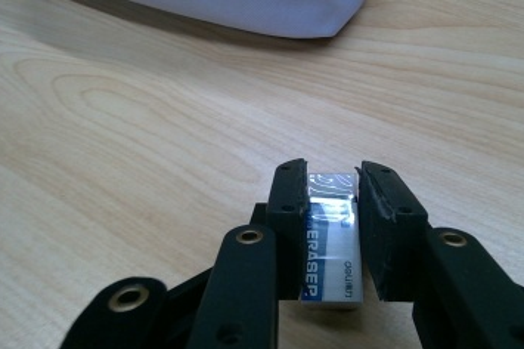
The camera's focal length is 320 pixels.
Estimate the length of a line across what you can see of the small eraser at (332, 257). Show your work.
Actual size ≈ 3.8 cm
Edges: (332, 173), (332, 308)
Apparent size = 308 - 173 = 135 px
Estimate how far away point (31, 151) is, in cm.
13.8
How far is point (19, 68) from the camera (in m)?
0.166
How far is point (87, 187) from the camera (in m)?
0.127
